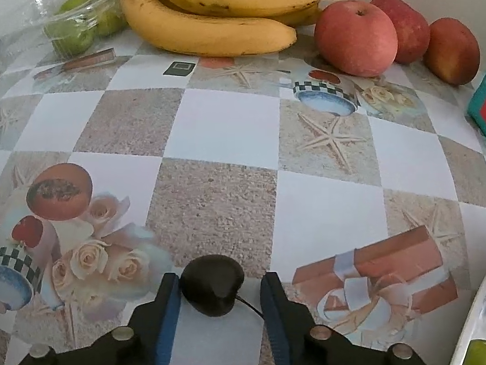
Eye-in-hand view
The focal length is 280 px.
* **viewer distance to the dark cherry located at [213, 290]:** 11.0cm
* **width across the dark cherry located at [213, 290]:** 2.5cm
